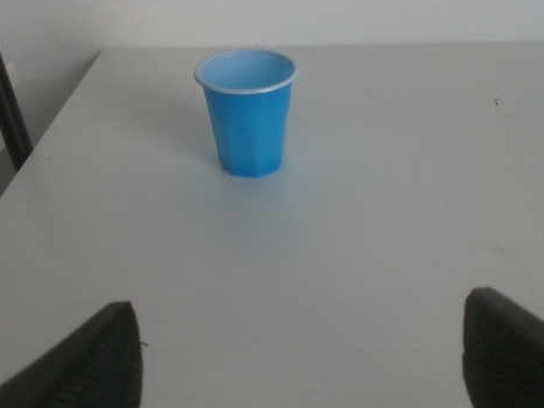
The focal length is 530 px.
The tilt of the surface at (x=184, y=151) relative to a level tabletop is 0 deg.
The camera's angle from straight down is 53 deg.
